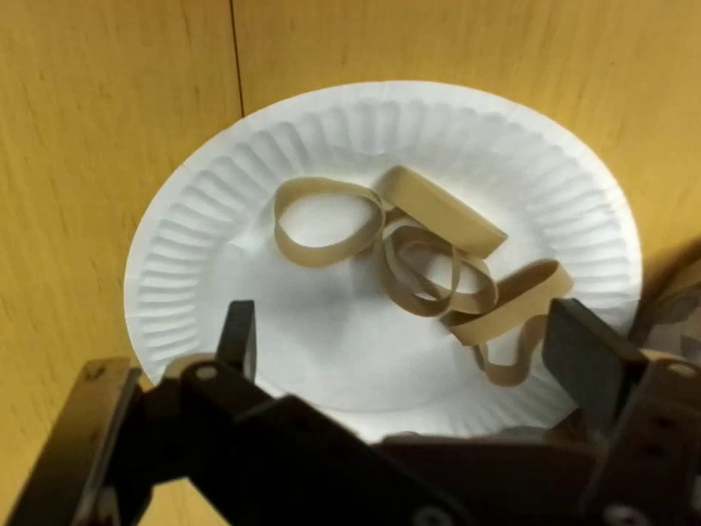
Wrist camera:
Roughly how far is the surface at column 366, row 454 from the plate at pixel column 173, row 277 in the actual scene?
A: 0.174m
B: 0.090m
A
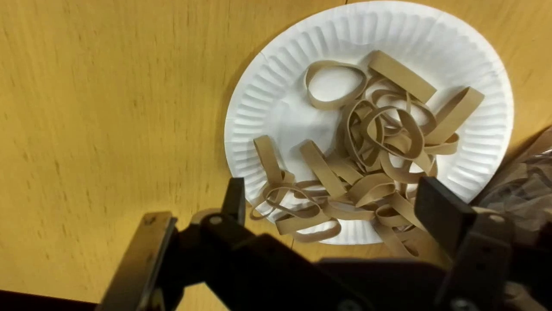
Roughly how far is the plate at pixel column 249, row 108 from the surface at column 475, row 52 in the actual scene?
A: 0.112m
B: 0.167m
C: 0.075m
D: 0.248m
B
